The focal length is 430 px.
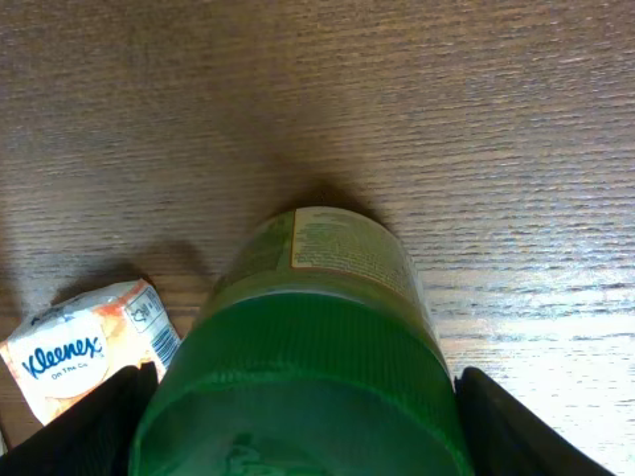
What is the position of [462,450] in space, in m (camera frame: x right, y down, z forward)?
(0.025, 0.037, 0.075)

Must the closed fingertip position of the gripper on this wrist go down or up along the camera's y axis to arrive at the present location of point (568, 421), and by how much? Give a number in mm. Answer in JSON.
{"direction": "down", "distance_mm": 37}

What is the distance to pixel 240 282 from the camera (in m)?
0.103

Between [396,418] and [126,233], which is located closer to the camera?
[396,418]

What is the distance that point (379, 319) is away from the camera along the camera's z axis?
0.292ft

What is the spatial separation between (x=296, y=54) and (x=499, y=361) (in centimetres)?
13.2

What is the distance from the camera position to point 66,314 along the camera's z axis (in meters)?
0.146

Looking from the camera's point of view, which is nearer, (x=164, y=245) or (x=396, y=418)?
(x=396, y=418)

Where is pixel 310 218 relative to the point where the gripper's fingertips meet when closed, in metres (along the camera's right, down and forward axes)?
(0.003, -0.041, 0.042)

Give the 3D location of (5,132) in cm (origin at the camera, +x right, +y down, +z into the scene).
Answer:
(-11.1, -3.7, 14.5)

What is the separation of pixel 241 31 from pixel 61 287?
0.122 metres

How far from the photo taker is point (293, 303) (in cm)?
8.7

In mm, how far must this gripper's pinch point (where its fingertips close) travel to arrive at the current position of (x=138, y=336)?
77

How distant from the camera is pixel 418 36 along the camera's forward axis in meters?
0.127

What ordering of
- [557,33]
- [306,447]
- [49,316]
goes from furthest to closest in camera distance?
[49,316], [557,33], [306,447]

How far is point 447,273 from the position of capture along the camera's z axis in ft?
0.505

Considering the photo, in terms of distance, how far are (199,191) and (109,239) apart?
0.139 feet

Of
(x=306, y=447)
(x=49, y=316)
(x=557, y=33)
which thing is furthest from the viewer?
(x=49, y=316)

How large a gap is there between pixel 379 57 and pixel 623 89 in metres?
0.072

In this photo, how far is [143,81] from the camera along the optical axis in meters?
0.136

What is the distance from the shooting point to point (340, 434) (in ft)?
0.229

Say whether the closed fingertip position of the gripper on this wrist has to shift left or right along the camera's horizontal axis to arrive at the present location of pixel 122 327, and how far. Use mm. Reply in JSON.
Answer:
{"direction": "left", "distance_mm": 62}

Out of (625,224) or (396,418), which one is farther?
(625,224)

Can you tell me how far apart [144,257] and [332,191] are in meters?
0.076

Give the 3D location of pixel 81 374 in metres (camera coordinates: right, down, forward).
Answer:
(-0.084, 0.049, 0.147)

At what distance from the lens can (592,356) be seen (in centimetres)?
16.2

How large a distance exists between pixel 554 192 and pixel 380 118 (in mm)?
61
